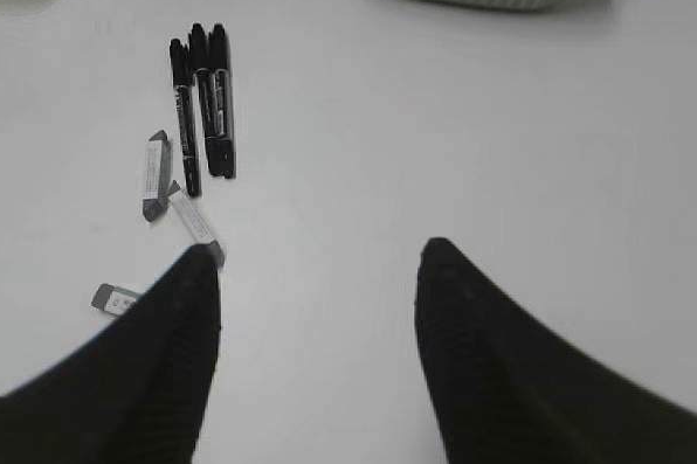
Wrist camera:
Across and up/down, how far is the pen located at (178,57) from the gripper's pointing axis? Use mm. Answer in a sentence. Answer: The in-plane displacement from the gripper axis to the pen located at (178,57) amounts to 99 millimetres left and 29 millimetres down.
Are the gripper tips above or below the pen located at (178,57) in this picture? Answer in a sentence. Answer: In the picture, the gripper tips are below the pen located at (178,57).
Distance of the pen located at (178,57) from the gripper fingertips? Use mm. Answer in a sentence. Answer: The separation between the fingertips and the pen located at (178,57) measures 342 millimetres.
